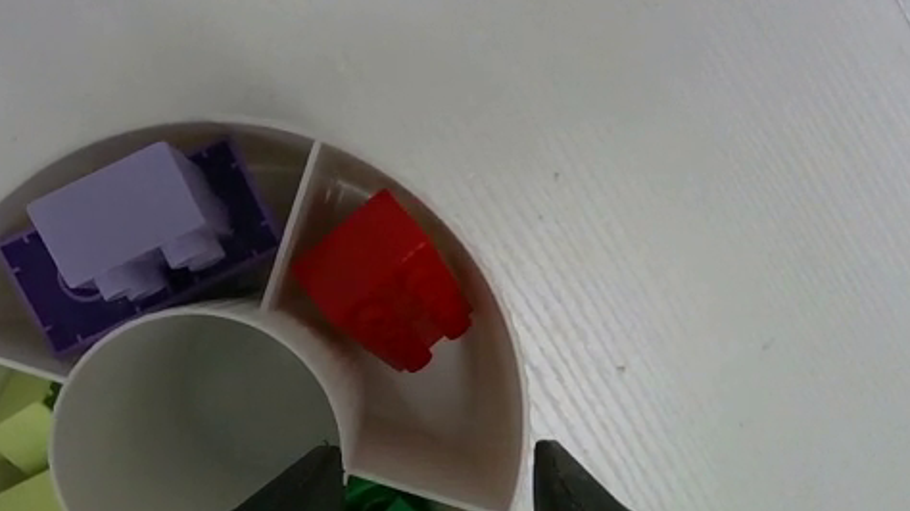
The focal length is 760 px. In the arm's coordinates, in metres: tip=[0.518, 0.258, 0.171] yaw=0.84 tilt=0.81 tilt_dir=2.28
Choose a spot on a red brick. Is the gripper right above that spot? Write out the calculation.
Red brick: at (386, 281)
Spot straight below the gripper: (404, 387)
Gap right in the picture ≈ -0.009 m
Gap up in the picture ≈ 0.037 m
Picture right, in the arm's axes = (cos(yaw), sin(yaw)) = (cos(0.84), sin(0.84)) = (0.667, 0.745)
Picture up, in the arm's axes = (-sin(yaw), cos(yaw)) = (-0.745, 0.667)
Move = gap right × picture right + gap up × picture up = -0.009 × (0.667, 0.745) + 0.037 × (-0.745, 0.667) = (-0.034, 0.018) m
Target = tip + move = (0.518, 0.258) + (-0.034, 0.018) = (0.484, 0.276) m
Distance to move = √((-0.034)² + 0.018²) = 0.038 m
Lined up (within 0.02 m)? 0.038 ≥ 0.02, so no
